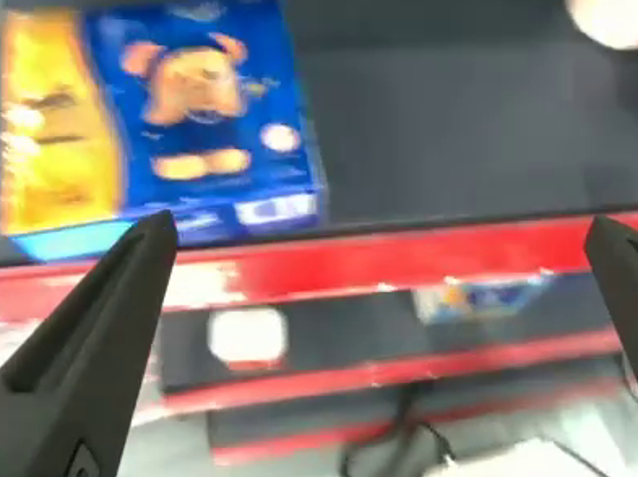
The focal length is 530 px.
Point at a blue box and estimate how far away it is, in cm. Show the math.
Location: (156, 124)
Edge pixels: (2, 139), (303, 111)
Span in the image = √((303 - 2)² + (139 - 111)²) = 302 px
Actual span ≈ 15.5 cm
Distance = focal length × actual span / span in the image = 530 × 15.5 / 302 = 27.2 cm
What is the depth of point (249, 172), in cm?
26.8
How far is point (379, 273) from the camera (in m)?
0.333
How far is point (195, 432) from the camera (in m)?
1.133
